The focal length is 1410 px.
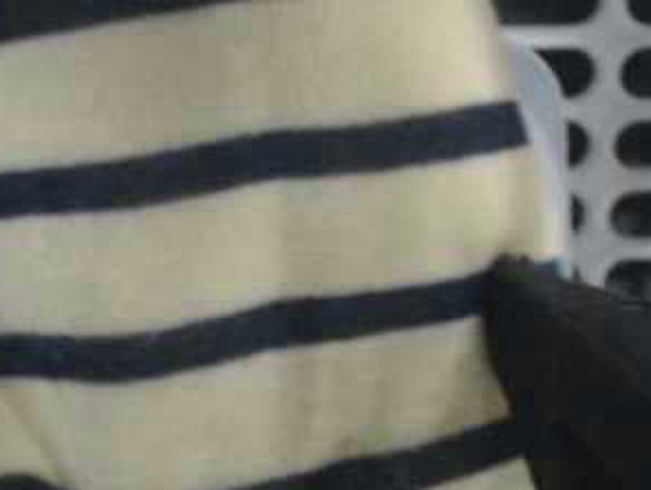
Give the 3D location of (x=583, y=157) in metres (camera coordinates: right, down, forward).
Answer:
(0.051, -0.017, 0.282)

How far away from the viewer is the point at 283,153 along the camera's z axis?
0.485 feet

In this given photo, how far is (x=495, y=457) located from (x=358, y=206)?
0.033m

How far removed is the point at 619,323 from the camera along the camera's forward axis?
0.447 ft

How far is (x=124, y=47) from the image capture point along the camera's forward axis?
0.147 metres

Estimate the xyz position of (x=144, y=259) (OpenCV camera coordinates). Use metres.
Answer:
(-0.019, 0.002, 0.149)

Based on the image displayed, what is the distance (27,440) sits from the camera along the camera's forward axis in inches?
6.29

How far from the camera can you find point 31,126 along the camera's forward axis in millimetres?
150

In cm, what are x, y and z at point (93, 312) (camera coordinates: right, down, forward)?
(-2.5, 0.7, 15.1)

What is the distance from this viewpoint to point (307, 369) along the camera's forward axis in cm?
15.4

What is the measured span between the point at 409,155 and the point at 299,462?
0.036m

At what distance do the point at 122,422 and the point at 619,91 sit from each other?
0.154 meters

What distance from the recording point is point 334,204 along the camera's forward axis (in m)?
0.149

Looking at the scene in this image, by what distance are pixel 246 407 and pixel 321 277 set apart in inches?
0.66

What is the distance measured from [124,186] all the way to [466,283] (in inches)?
1.53

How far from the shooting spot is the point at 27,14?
14.8 centimetres

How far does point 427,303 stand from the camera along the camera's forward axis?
0.153 metres
